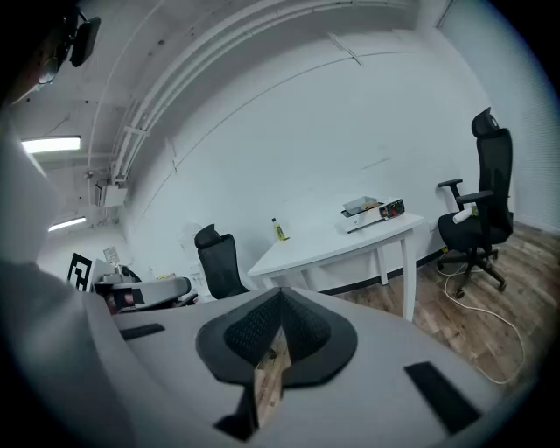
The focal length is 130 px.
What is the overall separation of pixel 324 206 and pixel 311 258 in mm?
636

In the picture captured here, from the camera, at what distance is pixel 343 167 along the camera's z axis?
967 mm

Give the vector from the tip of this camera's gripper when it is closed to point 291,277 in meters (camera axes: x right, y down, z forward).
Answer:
(0.122, 0.500, 1.222)

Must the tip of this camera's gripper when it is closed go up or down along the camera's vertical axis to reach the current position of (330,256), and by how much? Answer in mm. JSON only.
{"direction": "down", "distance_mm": 88}

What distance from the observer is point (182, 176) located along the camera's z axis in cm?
147.4

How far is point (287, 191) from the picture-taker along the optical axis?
1150mm

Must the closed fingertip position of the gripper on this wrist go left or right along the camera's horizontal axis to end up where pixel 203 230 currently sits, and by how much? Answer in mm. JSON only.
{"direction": "left", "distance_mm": 700}

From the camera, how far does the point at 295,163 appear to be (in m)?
1.07

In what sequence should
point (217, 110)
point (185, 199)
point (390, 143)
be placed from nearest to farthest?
1. point (390, 143)
2. point (217, 110)
3. point (185, 199)

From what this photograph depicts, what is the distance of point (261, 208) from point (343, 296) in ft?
4.01

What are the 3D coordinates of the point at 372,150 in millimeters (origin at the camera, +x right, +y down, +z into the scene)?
(740, -608, 862)

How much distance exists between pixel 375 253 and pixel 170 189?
2.72 metres

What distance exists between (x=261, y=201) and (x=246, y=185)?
0.726 feet

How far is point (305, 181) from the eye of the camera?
42.69 inches

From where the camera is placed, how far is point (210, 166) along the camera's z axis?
1318 millimetres

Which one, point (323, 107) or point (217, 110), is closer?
point (323, 107)

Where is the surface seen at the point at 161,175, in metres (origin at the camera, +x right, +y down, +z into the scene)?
(-1.904, -0.793, 1.612)

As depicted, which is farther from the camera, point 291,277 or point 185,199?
point 185,199

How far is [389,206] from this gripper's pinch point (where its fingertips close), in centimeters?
71.5

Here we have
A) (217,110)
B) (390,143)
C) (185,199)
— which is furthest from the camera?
(185,199)

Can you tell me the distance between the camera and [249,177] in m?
1.22

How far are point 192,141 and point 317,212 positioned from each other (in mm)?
1723

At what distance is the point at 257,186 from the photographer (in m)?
1.22

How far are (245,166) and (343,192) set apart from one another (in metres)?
0.93

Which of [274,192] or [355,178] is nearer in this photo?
[355,178]

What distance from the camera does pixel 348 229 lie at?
63.7 centimetres

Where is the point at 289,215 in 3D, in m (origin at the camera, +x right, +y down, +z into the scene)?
(0.076, -0.085, 1.200)
